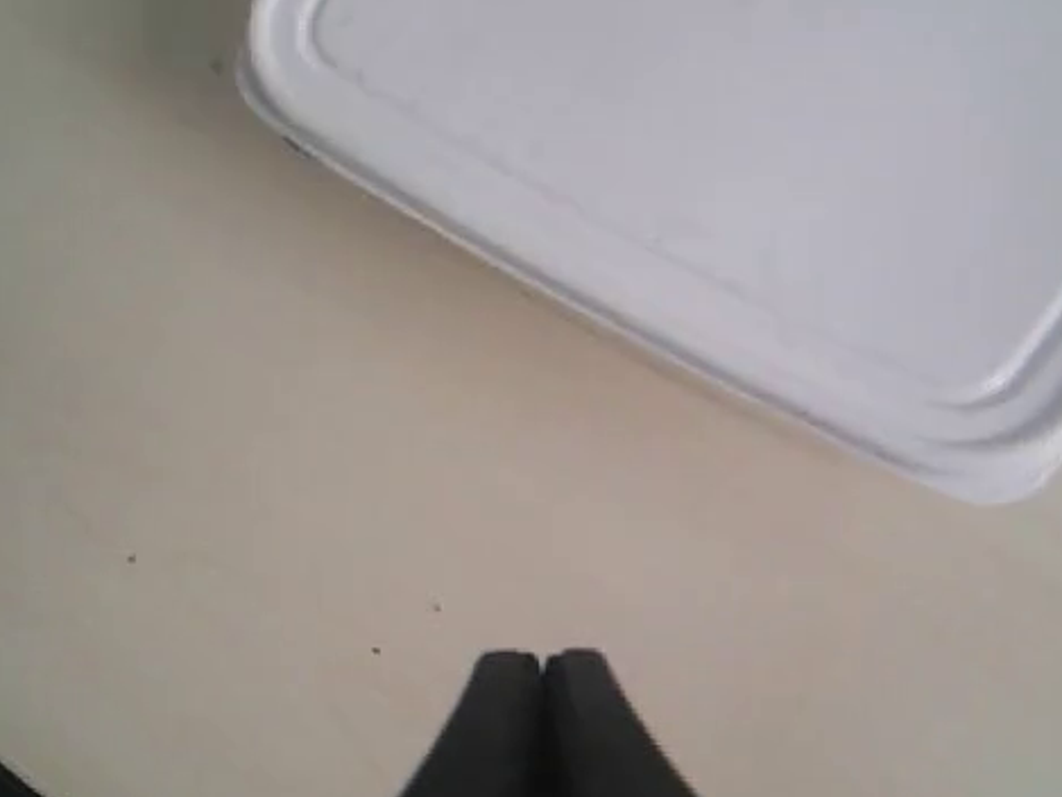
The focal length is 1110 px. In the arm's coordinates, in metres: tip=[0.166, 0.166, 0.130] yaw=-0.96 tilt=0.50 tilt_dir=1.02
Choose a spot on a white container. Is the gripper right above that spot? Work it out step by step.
White container: pixel (904, 177)
Where the gripper would land: (656, 629)
Offset right in the picture ≈ 0.049 m
Offset up in the picture ≈ 0.088 m
Picture right, in the arm's axes = (cos(yaw), sin(yaw)) = (cos(-0.96), sin(-0.96)) = (0.574, -0.819)
Picture up, in the arm's axes = (-sin(yaw), cos(yaw)) = (0.819, 0.574)
Move = offset right * picture right + offset up * picture up = 0.049 * (0.574, -0.819) + 0.088 * (0.819, 0.574) = (0.100, 0.010) m
New position = tip + move = (0.166, 0.166) + (0.100, 0.010) = (0.266, 0.176) m
Length of the move = sqrt(0.100^2 + 0.010^2) = 0.100 m
Lined up (within 0.02 m)? 0.100 >= 0.02, so no
